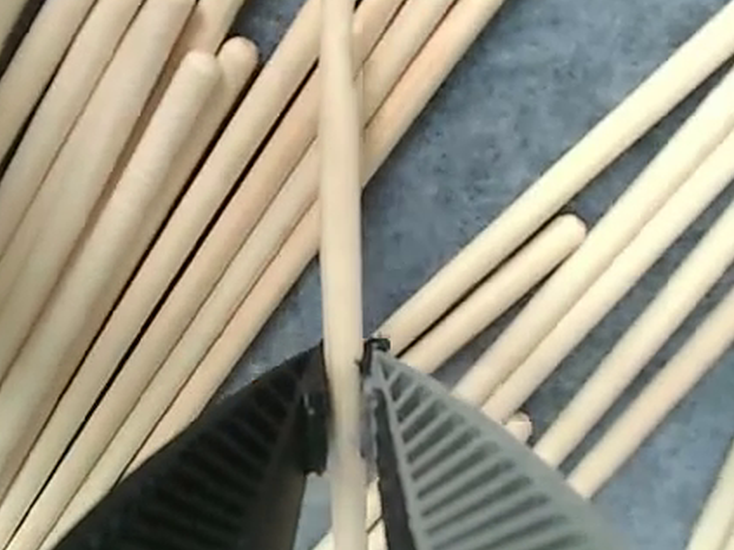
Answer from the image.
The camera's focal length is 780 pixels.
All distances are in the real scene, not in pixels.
Calculate the distance from point (x=405, y=254) to point (x=264, y=523). A rough figure will do. Reply in plain English.
The distance is about 51 mm.
Calculate the distance from point (x=570, y=189) to the others @ (x=68, y=219). A rough figure will do. Reply in plain English.
The distance is about 79 mm.
Calculate the distance from point (x=157, y=344) to point (x=729, y=255). A rough figure will do. Reply in plain English.
The distance is about 96 mm.
Calculate the distance from point (x=271, y=13) to point (x=134, y=186). A rough figure will do. Reply in plain English.
The distance is about 34 mm.
please estimate depth for the others @ (x=68, y=219)
A rough figure will do. Reply in plain English.
Looks like 125 mm.
Out of point (x=405, y=254) and point (x=264, y=523), which one is the farther away? Reply in plain English.
Point (x=405, y=254), it's more distant.
